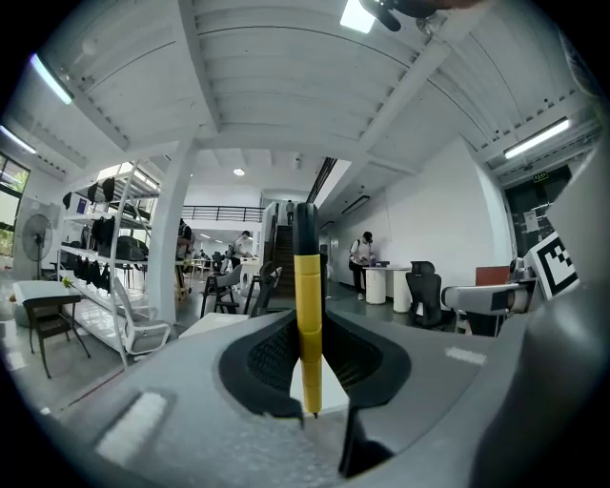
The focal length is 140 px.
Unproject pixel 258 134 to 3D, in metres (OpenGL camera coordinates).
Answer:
(-0.621, 1.339, -1.550)

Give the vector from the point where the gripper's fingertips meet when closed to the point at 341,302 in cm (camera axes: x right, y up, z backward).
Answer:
(72.4, -129.9, -276.7)

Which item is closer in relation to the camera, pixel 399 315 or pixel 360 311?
pixel 399 315

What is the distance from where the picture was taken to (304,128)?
1.672 meters

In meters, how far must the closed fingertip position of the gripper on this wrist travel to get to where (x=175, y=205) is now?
2.004

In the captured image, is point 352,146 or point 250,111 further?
point 352,146

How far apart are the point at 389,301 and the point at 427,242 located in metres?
1.453

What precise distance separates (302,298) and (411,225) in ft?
9.804

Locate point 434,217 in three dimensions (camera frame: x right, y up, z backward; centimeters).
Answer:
(203.6, 34.7, -185.7)

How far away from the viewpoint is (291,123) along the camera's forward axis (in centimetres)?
159.3

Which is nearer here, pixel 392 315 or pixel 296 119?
pixel 296 119

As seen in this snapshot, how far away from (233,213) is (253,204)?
0.819m

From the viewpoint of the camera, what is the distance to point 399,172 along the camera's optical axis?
7.876ft

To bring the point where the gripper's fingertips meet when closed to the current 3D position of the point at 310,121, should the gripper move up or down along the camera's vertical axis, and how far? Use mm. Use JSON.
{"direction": "up", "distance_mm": 1587}

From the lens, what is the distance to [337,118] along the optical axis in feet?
4.896

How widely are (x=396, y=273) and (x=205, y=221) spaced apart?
6093 mm

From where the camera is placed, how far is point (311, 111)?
55.30 inches

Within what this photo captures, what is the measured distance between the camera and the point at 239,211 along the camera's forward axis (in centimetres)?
512.3

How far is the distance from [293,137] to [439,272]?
287.0 centimetres

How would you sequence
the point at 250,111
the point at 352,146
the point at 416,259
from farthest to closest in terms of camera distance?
the point at 416,259, the point at 352,146, the point at 250,111

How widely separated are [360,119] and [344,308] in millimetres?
3037

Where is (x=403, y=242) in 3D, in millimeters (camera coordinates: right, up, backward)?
(1879, -63, -2504)

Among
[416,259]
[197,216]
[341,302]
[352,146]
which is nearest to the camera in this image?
[352,146]

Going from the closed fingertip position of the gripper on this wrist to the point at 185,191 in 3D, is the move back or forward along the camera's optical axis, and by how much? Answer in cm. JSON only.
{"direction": "forward", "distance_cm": 133.8}

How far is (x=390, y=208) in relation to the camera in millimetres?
2871

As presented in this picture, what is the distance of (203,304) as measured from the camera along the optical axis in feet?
4.527

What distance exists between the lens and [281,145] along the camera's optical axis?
1691mm
